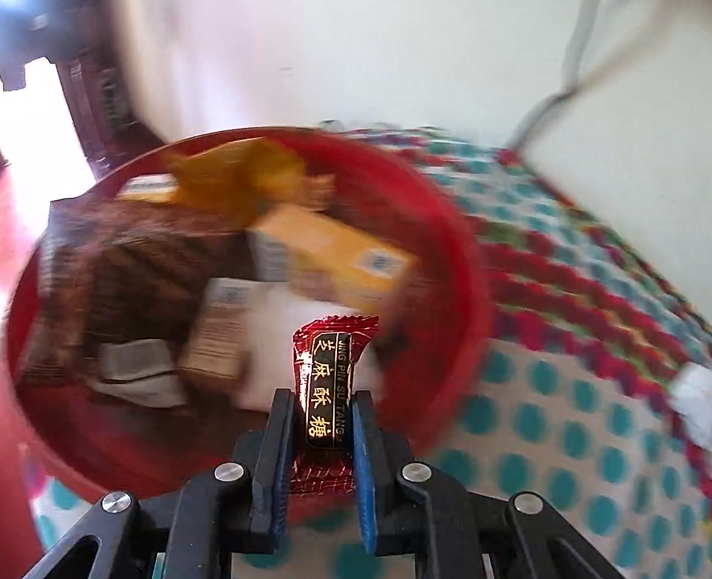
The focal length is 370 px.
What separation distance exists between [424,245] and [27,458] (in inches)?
12.24

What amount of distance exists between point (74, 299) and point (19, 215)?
189.7cm

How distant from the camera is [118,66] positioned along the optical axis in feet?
5.092

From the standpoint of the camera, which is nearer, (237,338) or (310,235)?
(237,338)

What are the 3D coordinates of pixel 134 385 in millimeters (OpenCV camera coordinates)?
(-101, 44, 145)

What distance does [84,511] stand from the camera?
0.128m

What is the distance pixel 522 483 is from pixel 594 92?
1.110 ft

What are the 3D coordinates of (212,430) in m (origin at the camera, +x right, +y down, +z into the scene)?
(-0.073, 0.073, 0.171)

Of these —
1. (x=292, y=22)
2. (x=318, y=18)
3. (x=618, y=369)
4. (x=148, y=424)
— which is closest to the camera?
(x=148, y=424)

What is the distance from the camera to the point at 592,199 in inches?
12.83

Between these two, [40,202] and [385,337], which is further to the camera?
[40,202]

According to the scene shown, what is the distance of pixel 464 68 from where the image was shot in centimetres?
36.2

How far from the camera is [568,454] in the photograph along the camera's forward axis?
6.94 inches

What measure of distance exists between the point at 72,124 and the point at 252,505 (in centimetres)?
218.7

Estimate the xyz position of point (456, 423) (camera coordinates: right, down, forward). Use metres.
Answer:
(0.056, 0.072, 0.188)

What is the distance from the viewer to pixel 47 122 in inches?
64.75

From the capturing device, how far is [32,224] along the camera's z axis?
1.186m

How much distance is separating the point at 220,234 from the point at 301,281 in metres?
0.051

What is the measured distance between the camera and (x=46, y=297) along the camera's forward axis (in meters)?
0.123

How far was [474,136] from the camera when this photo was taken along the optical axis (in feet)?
1.330

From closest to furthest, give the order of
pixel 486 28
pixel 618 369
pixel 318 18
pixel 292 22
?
1. pixel 618 369
2. pixel 486 28
3. pixel 318 18
4. pixel 292 22

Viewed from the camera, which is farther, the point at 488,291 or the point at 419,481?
the point at 488,291

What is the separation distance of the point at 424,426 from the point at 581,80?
34.6 cm
